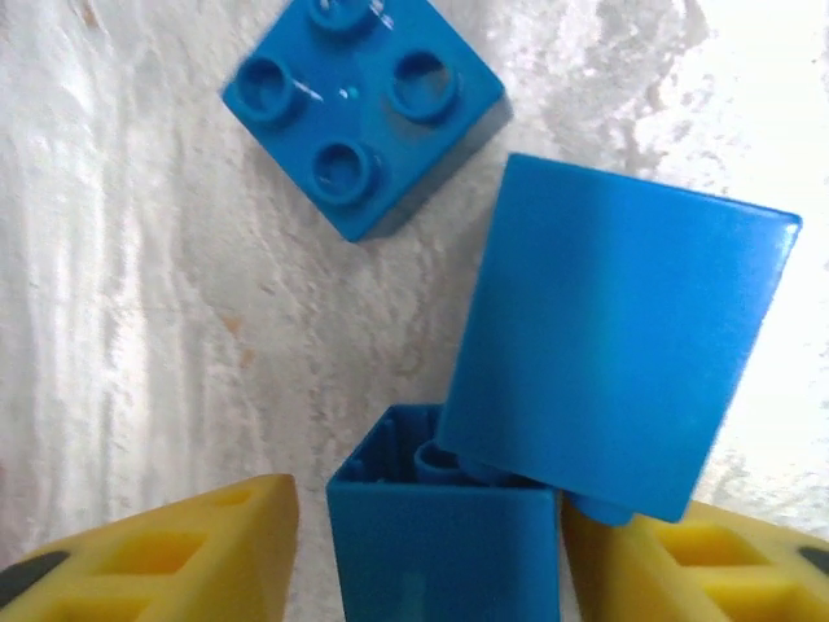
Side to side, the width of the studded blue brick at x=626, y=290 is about 3.2cm.
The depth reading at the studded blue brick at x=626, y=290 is 5.9cm.
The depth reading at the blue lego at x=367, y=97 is 7.2cm.
